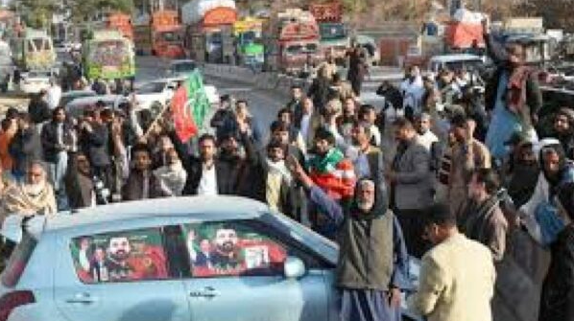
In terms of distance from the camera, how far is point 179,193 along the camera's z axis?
9878mm

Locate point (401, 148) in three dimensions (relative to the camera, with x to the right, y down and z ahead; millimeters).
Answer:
(1078, -117, 10107)

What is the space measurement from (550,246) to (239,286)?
6.61ft

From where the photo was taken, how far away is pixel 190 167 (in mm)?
10019

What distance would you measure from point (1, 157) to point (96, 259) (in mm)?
7902

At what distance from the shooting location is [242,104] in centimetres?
1355

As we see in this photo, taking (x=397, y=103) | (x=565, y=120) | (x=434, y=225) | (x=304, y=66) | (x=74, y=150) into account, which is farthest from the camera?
(x=304, y=66)

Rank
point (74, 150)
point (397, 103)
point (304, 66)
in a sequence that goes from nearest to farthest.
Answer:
point (74, 150), point (397, 103), point (304, 66)

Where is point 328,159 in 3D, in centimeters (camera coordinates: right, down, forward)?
(36, -1, 921)

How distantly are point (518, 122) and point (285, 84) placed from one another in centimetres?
2699

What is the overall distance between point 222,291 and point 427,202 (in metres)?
3.49

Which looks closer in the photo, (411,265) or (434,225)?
(434,225)

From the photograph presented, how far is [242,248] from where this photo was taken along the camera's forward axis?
7.09 metres

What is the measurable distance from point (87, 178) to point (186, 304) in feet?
17.0

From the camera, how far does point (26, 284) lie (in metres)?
6.79

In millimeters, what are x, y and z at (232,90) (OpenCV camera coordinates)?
(-2218, -2865, 43932)

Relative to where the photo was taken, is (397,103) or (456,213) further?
(397,103)

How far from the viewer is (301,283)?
23.0 feet

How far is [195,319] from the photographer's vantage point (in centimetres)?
690

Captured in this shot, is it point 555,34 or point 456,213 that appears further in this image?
point 555,34

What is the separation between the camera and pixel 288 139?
11.1 meters

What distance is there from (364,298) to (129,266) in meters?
1.53

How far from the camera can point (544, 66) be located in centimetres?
2273
